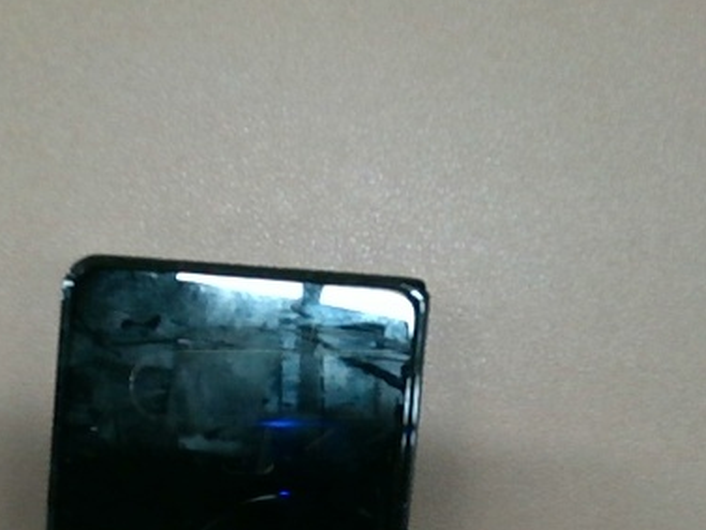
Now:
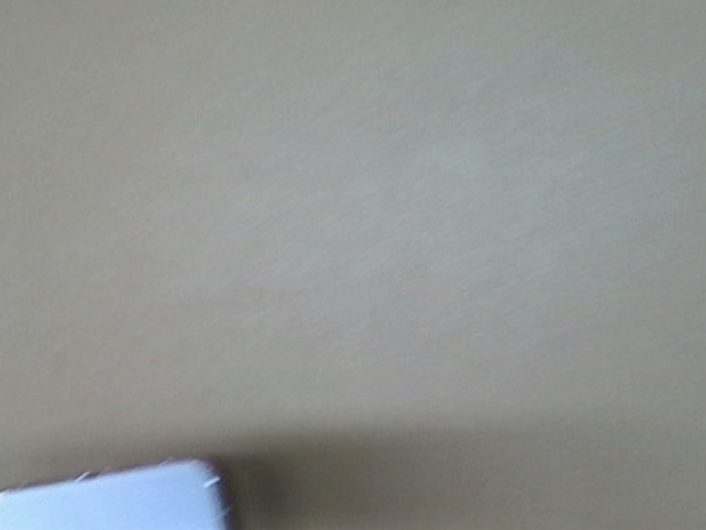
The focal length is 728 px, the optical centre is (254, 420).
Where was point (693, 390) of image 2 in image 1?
[524, 411]
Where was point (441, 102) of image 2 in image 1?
out of view
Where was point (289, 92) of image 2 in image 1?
out of view
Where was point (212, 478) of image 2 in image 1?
out of view
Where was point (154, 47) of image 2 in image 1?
out of view
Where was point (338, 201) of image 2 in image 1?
out of view
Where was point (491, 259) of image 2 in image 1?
[305, 143]
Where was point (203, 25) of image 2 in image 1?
out of view
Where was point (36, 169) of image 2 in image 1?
out of view
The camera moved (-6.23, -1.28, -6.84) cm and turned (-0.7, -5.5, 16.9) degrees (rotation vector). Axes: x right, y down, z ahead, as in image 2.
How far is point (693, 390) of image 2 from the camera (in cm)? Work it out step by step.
Same point in image 1: (524, 411)
Lens distortion: small
With the camera's turn undone = (524, 411) rotated by (0.7, 5.5, -16.9) degrees = (589, 310)
Parallax in x = 589 - 693 = -104 px
Pixels from centre = 589 - 254 = 335 px
Depth = (focal length * move right - pixels from centre * move ahead) / parallax = (728 * (-6.23) - 335 * (-6.84)) / (-104) = (-4535.44 - (-2291.4)) / (-104) = -2244.04 / (-104) = 21.6 cm
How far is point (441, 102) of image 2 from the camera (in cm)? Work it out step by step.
Same point in image 1: out of view, so can't triangulate
Depth by eye: about 20.9 cm
